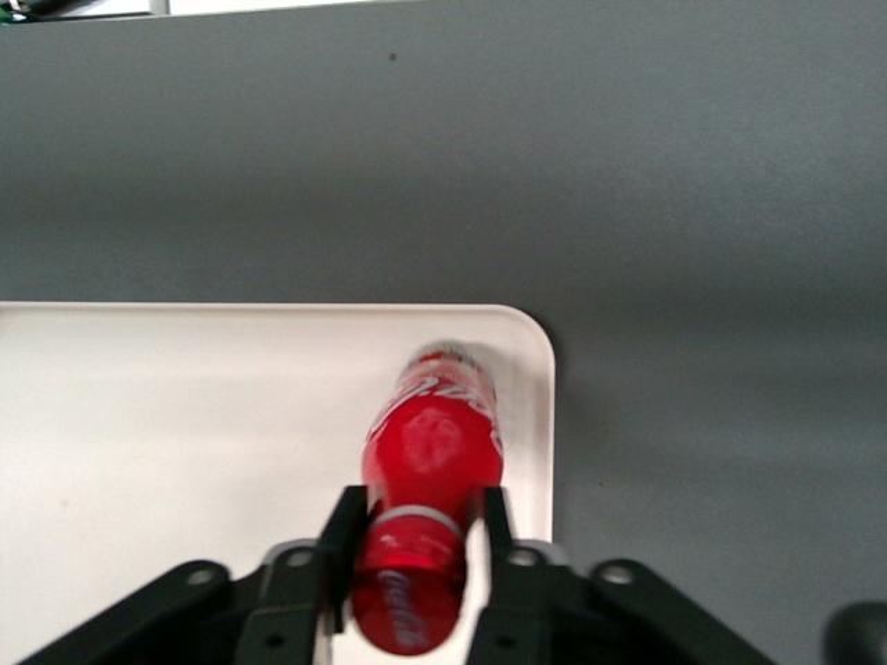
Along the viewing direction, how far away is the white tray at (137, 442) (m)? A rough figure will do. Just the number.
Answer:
0.33
